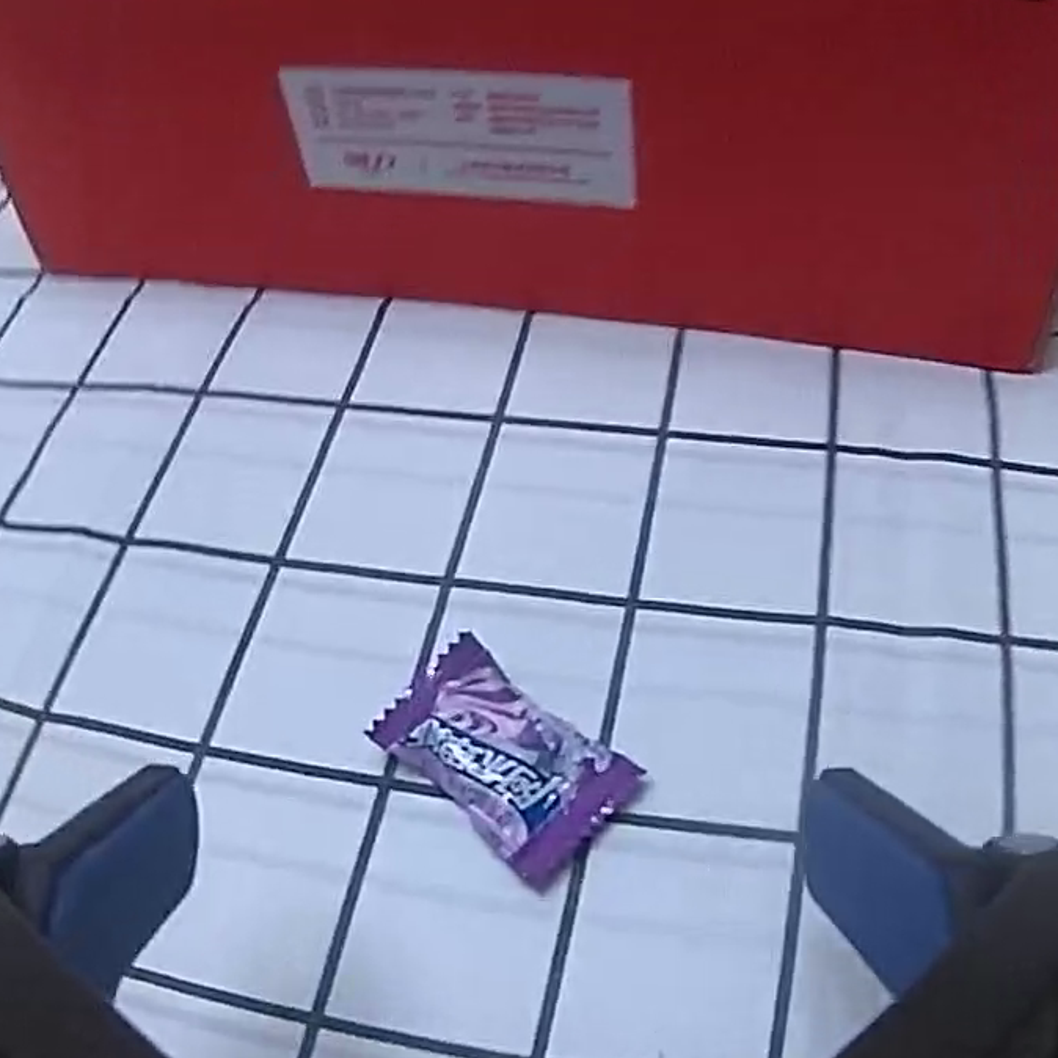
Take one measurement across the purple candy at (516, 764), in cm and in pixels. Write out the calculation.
Physical size ≈ 4.4 cm
Edges: (418, 676), (595, 836)
Apparent size = √((595 − 418)² + (836 − 676)²) = 239 px
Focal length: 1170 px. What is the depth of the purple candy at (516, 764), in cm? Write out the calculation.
Distance = focal length × physical size / apparent size = 1170 × 4.4 / 239 = 21.5 cm
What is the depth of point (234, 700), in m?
0.22
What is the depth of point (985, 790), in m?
0.19
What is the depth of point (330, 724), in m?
0.22
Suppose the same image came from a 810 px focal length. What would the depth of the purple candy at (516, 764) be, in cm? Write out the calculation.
Distance = focal length × physical size / apparent size = 810 × 4.4 / 239 = 14.9 cm
